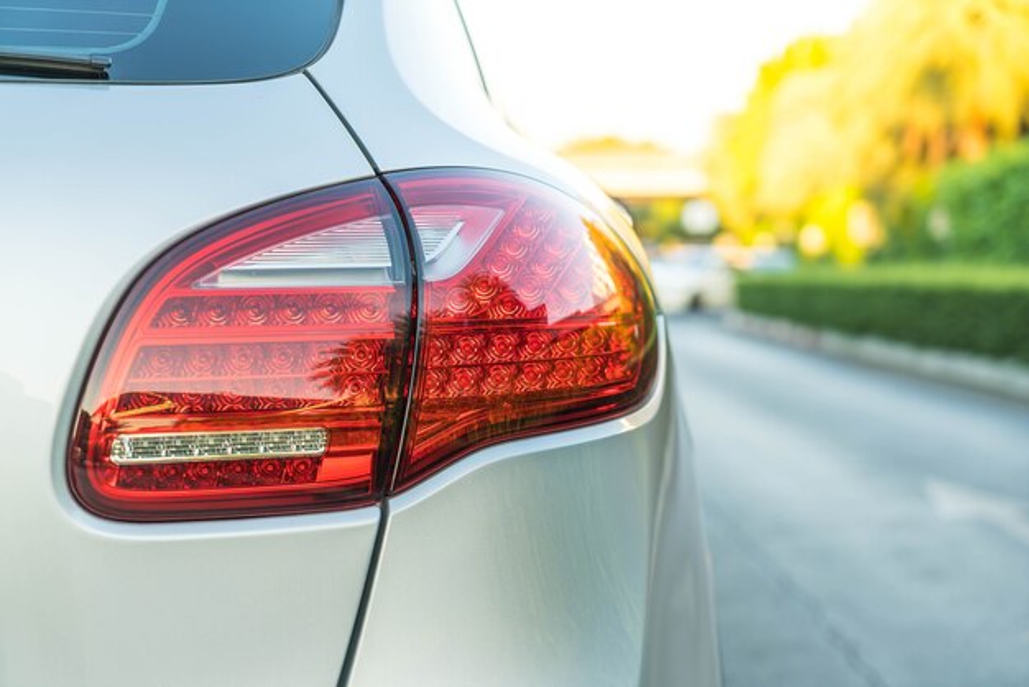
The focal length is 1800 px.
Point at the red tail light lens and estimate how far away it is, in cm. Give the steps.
Position in the image: (341, 344)
Opposite edges: (74, 433), (636, 270)
Span in the image = √((636 − 74)² + (433 − 270)²) = 585 px
True span ≈ 48.0 cm
Depth = focal length × true span ÷ span in the image = 1800 × 48.0 ÷ 585 = 147.7 cm
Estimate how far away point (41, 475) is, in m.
1.464
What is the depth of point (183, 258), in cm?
147.3
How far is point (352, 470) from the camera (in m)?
1.478
